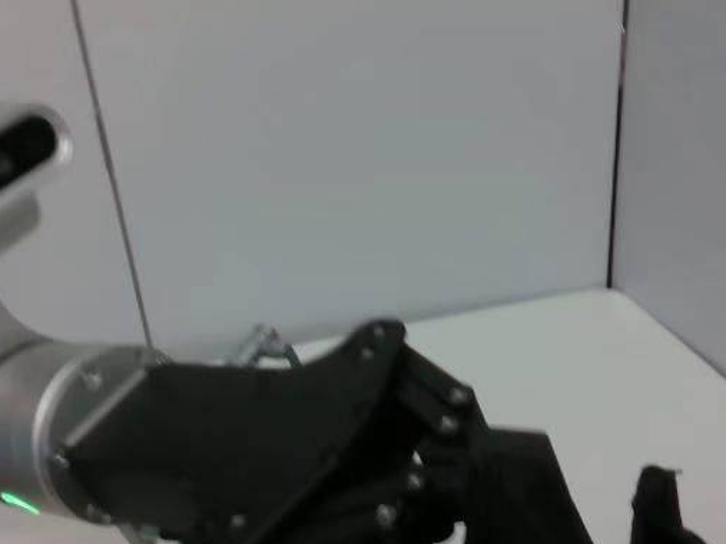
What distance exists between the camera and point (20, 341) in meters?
0.249

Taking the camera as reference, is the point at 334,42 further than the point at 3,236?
Yes

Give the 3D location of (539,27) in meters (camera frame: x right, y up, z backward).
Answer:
(0.141, 0.195, -0.692)

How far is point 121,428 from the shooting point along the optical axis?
0.222 m

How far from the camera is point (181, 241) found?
69.5 centimetres

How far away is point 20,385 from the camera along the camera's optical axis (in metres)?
0.232

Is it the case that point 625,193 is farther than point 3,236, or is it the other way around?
point 625,193

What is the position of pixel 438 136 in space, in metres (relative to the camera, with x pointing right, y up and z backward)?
(0.063, 0.112, -0.712)

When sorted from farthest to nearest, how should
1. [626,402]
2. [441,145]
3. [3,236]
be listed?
1. [441,145]
2. [626,402]
3. [3,236]

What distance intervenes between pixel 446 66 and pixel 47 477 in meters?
0.533

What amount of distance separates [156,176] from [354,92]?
0.165 metres

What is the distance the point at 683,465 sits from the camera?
554mm

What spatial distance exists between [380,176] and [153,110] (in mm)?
187

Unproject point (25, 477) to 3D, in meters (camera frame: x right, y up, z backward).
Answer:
(-0.086, -0.052, -0.225)

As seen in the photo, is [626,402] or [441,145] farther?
[441,145]

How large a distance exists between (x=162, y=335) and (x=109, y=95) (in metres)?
0.207

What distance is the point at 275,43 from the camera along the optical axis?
0.643 metres

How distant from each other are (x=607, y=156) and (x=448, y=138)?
0.503ft

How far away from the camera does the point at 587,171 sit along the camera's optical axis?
76.4cm

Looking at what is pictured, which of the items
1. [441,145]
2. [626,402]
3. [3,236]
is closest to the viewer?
[3,236]

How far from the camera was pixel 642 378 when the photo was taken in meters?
0.643

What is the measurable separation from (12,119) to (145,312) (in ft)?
1.627

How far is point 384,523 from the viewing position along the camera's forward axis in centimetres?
18.7
